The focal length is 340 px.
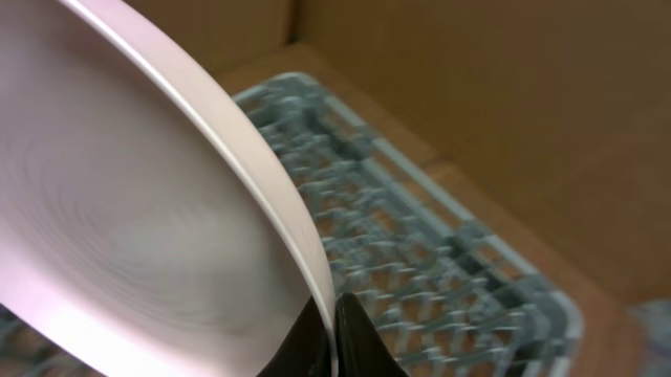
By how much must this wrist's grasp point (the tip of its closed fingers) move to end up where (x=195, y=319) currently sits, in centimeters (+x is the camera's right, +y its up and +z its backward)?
(-5.2, -1.6, -3.5)

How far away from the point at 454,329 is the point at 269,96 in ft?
1.31

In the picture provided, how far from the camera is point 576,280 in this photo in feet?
1.77

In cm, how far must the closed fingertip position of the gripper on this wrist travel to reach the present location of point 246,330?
4.5

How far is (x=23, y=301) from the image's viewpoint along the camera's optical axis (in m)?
0.13

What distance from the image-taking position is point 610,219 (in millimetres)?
480

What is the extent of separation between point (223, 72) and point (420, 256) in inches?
18.17

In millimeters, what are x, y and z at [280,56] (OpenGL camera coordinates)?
(-103, 261, -675)

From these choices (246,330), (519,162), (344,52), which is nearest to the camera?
(246,330)

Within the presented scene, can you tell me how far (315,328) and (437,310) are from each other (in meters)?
0.41

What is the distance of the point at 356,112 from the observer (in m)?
0.63

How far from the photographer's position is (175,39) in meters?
0.50

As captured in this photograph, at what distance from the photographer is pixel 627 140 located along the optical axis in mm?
416

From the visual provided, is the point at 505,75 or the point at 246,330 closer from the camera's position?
the point at 246,330

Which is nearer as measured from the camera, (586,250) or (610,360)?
(610,360)

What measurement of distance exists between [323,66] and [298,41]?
8.1 cm

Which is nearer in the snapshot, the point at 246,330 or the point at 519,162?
the point at 246,330

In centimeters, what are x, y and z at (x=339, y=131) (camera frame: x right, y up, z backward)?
(1.0, 8.1, -49.4)

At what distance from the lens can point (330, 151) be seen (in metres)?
0.52

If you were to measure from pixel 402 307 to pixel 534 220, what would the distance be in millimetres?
297

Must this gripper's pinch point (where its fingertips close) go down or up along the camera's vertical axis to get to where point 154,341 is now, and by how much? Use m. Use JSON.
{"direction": "down", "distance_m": 0.030}

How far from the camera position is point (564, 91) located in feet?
1.42

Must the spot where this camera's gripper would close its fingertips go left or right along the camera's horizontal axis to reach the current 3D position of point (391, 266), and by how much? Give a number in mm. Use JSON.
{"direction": "right", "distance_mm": 79}

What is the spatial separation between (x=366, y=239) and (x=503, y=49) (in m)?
0.32

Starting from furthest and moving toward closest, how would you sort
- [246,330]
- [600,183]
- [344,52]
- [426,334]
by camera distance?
[344,52], [600,183], [426,334], [246,330]

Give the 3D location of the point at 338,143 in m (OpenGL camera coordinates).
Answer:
(0.008, 0.064, -0.508)

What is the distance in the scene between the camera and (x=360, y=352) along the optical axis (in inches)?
2.45
